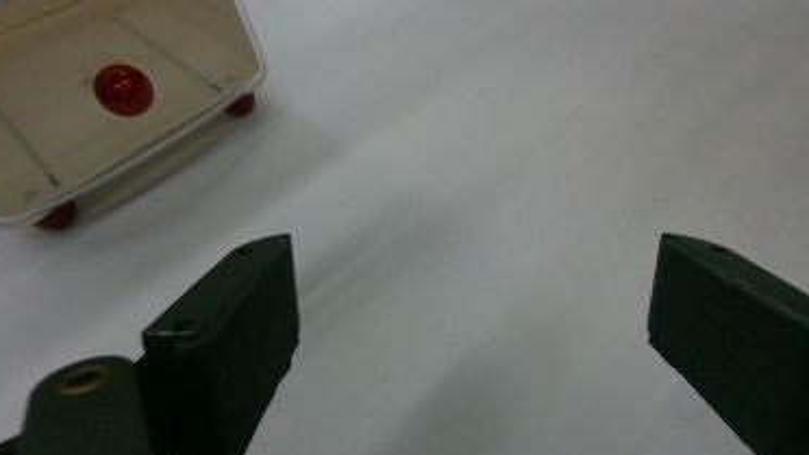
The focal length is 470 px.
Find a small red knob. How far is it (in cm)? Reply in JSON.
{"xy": [122, 85], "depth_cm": 15.9}
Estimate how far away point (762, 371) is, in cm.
6.4
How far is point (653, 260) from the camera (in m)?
0.170
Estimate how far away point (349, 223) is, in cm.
19.2
